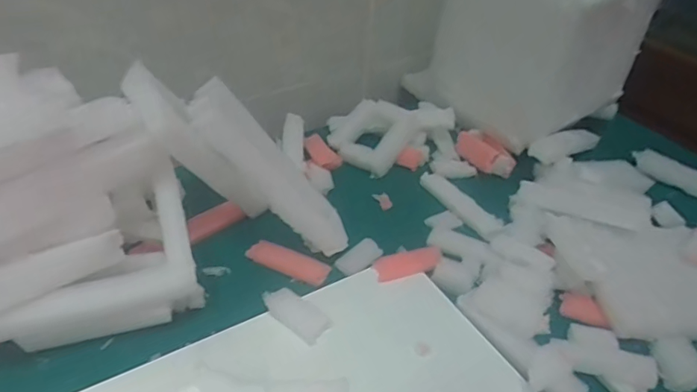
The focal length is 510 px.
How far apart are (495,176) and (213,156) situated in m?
0.388

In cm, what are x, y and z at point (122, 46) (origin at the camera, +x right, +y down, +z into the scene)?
(-26.1, -17.2, 59.3)

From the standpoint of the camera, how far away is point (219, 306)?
0.511 metres

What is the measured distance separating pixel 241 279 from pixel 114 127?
0.202 meters

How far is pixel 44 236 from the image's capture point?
407 millimetres

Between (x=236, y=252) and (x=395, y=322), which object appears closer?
(x=395, y=322)

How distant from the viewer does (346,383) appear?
0.430m

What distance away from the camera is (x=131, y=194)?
525 millimetres

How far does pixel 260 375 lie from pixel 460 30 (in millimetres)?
501

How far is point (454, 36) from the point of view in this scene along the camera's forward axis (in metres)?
0.699

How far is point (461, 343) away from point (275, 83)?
0.453m

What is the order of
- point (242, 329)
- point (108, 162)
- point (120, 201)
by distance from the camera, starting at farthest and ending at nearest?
point (120, 201), point (242, 329), point (108, 162)

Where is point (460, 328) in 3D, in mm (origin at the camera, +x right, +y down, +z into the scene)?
(106, 126, 491)

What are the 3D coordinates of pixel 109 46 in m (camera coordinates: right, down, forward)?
(-0.271, -0.170, 0.584)

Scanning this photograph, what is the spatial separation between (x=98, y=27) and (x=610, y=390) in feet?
2.079

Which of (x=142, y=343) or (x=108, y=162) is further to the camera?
(x=142, y=343)

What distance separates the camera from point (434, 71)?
76.8 cm

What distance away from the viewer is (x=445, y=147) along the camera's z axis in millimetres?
740

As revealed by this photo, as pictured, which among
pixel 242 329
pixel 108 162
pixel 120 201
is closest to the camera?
pixel 108 162

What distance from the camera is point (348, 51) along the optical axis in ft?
2.599

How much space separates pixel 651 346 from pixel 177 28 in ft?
2.029

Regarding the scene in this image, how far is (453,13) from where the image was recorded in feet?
2.267

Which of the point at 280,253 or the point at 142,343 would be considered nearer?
the point at 142,343
